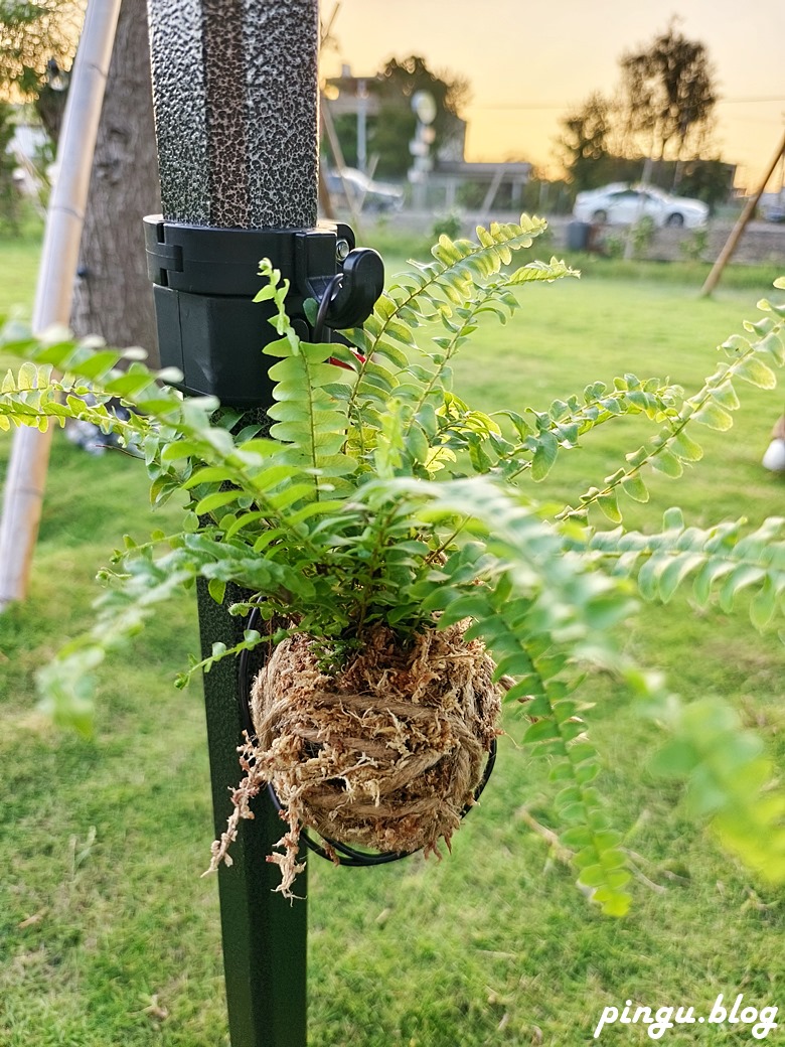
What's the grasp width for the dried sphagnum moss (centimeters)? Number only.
10.2
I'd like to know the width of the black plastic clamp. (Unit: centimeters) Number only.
10.2
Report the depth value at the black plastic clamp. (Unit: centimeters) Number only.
51.9
